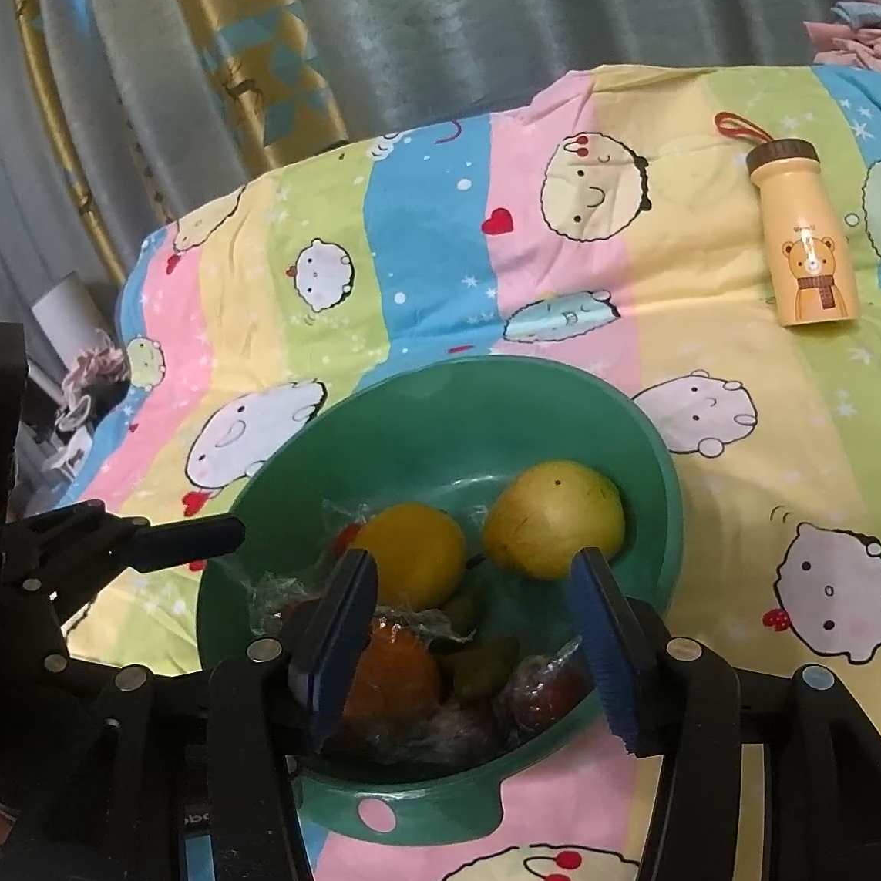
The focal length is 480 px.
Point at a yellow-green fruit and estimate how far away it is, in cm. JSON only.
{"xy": [556, 521], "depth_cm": 19.2}
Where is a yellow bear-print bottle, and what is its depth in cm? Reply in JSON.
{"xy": [807, 248], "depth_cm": 25.4}
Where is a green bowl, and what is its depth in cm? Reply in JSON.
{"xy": [448, 402], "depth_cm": 25.6}
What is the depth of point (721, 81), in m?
0.29
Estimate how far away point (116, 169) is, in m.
0.70
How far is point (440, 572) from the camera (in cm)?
20.8
